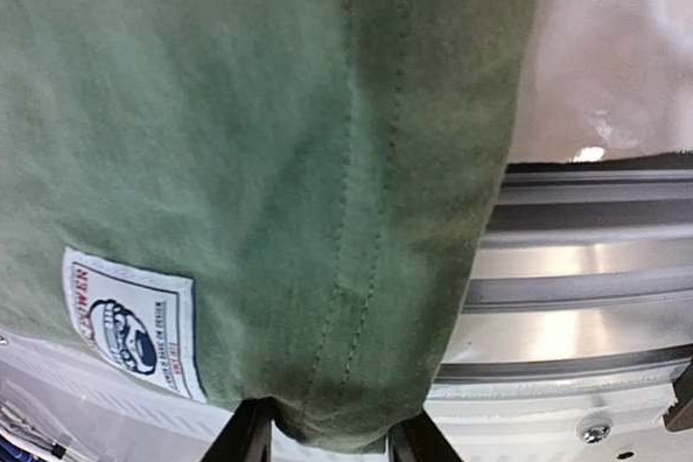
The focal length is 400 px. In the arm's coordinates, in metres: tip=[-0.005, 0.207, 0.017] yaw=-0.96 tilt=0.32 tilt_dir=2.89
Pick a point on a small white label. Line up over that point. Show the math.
Small white label: pixel (131, 314)
Spot straight below the gripper: (328, 406)
Gap right in the picture ≈ -0.046 m
Gap up in the picture ≈ 0.029 m
Picture right, in the arm's axes = (cos(yaw), sin(yaw)) = (cos(-0.96), sin(-0.96)) = (0.574, -0.819)
Picture up, in the arm's axes = (-sin(yaw), cos(yaw)) = (0.819, 0.574)
Move = gap right × picture right + gap up × picture up = -0.046 × (0.574, -0.819) + 0.029 × (0.819, 0.574) = (-0.003, 0.054) m
New position = tip + move = (-0.005, 0.207) + (-0.003, 0.054) = (-0.008, 0.261) m
Length of the move = √((-0.003)² + 0.054²) = 0.054 m
Already lined up (within 0.02 m)? 0.054 ≥ 0.02, so no
